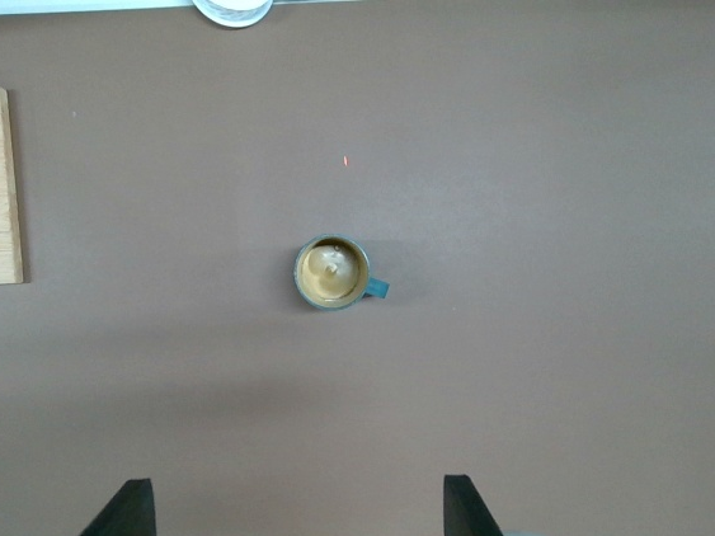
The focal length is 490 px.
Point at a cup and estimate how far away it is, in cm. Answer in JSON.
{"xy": [333, 267], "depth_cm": 61.8}
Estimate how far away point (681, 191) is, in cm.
61.6
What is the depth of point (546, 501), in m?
0.645
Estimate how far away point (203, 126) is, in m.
0.606
